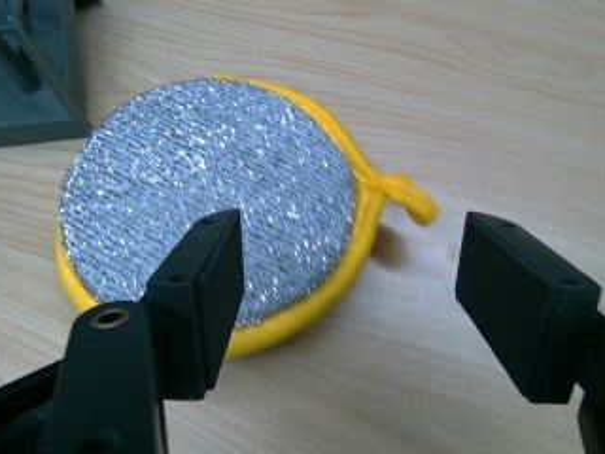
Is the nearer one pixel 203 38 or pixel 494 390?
pixel 494 390

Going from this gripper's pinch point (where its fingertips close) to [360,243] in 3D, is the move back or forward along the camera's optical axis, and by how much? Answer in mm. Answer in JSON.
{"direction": "forward", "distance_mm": 37}

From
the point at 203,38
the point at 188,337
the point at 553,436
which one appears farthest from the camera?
the point at 203,38

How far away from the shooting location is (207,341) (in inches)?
2.90

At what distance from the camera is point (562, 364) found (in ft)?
0.235

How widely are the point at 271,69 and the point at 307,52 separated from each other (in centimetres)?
2.2

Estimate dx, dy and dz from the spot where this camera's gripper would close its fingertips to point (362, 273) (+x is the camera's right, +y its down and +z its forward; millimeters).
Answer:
(12, 13, 56)

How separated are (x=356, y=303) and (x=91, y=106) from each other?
0.516 feet

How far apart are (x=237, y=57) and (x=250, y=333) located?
0.148m

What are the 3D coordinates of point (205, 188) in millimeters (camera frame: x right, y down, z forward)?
(-35, -14, 151)

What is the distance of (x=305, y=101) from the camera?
177 millimetres

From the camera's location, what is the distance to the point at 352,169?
0.525 feet

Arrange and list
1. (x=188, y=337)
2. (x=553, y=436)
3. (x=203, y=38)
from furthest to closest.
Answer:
1. (x=203, y=38)
2. (x=553, y=436)
3. (x=188, y=337)

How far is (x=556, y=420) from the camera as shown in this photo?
14.4cm

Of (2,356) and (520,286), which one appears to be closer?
(520,286)

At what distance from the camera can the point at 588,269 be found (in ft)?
0.545

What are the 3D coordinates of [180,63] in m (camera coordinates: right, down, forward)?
(-0.063, -0.084, 0.213)

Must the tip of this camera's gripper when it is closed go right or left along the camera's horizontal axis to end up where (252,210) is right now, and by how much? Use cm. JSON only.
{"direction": "left", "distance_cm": 3.1}

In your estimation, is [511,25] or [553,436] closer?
[553,436]

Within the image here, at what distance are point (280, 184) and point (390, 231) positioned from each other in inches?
2.13

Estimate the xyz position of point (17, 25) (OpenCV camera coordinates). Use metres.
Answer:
(-0.101, -0.071, 0.148)

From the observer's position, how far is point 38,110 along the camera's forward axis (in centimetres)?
18.4

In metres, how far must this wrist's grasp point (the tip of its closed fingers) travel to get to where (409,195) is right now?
0.048

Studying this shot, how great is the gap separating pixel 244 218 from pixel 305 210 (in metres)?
0.022

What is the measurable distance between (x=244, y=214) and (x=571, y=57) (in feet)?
0.653

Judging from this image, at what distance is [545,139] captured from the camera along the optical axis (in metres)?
0.193

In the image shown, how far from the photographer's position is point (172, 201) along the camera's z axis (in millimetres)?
149
